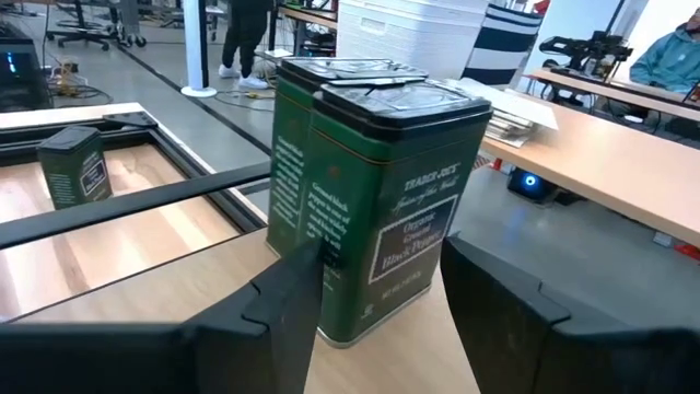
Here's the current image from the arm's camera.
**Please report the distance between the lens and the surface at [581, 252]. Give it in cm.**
approximately 191.2 cm

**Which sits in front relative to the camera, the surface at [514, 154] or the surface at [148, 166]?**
the surface at [148, 166]

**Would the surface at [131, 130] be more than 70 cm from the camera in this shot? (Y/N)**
N

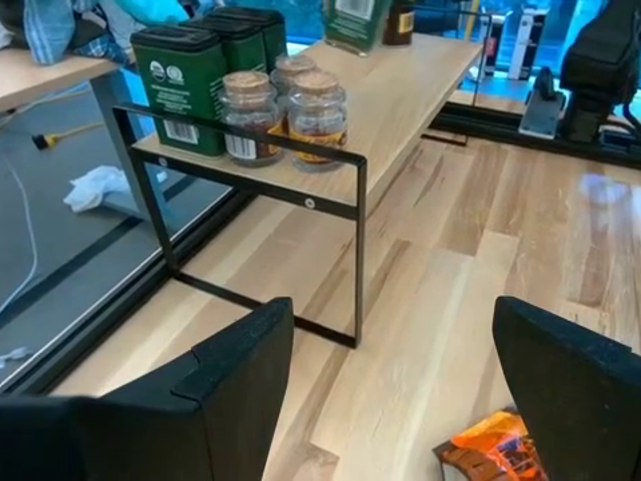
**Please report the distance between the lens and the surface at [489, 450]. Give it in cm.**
approximately 27.6 cm

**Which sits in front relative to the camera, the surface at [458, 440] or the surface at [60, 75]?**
the surface at [458, 440]

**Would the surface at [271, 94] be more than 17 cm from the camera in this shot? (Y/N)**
Y

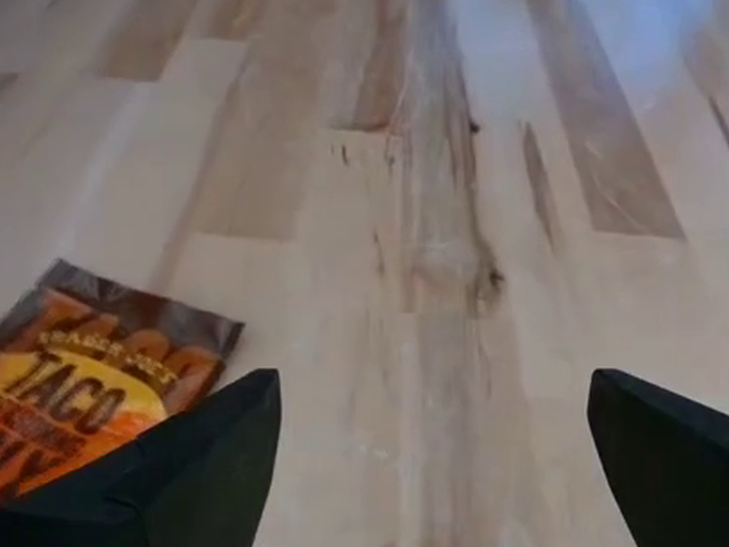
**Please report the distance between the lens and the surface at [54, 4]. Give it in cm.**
approximately 36.1 cm

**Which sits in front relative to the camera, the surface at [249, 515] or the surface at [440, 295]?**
the surface at [249, 515]

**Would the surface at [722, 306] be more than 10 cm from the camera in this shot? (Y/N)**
Y

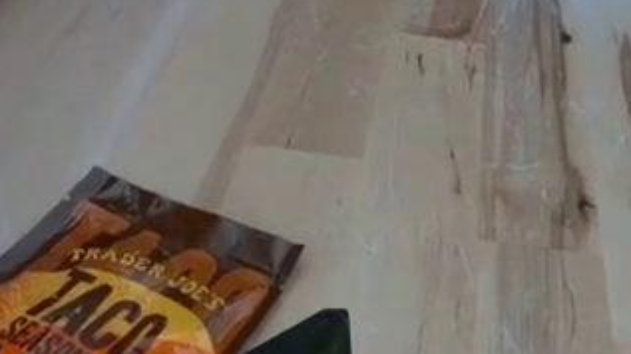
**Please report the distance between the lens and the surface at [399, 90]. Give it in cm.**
approximately 26.9 cm

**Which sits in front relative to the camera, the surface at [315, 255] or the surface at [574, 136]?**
the surface at [315, 255]

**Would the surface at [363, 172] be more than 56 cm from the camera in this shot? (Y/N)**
N

